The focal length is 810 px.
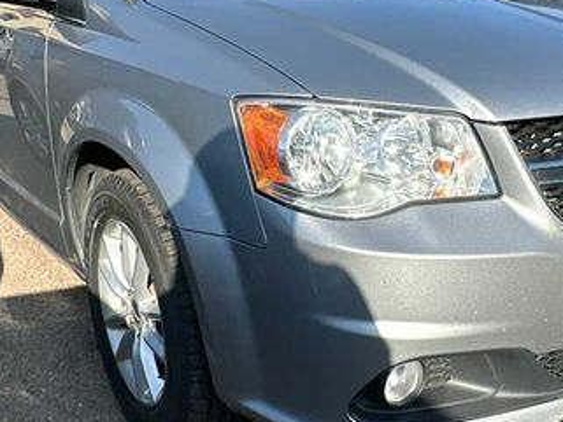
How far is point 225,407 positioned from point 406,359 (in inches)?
23.7

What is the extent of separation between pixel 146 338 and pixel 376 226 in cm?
91

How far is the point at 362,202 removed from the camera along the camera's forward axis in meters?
1.74

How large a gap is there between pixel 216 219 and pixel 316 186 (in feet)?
0.84

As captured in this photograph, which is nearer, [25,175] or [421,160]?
[421,160]

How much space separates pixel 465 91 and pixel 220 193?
603 millimetres

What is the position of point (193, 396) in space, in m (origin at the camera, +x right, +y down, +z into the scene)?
(-0.22, 0.47, 2.11)

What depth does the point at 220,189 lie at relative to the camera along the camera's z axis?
1.85 metres

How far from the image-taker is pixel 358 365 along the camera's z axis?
1.74 m

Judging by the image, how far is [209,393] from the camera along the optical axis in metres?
2.11

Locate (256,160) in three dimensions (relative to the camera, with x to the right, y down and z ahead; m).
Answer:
(-0.05, -0.11, 1.79)

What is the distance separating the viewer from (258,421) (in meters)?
1.92

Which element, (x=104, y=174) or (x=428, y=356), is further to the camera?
(x=104, y=174)

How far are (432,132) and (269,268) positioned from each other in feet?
1.54

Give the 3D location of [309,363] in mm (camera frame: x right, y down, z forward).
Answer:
(63, 331, 1788)

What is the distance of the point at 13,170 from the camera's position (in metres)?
3.19

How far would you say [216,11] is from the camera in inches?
85.9

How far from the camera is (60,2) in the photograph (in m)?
2.61

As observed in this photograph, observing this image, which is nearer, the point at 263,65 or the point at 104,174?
the point at 263,65

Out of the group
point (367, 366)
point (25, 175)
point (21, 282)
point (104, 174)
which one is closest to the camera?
point (367, 366)

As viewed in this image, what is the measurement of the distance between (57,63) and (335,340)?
1376 mm

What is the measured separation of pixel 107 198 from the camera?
7.48ft

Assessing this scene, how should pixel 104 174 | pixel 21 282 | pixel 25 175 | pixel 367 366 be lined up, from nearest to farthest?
pixel 367 366 → pixel 104 174 → pixel 25 175 → pixel 21 282
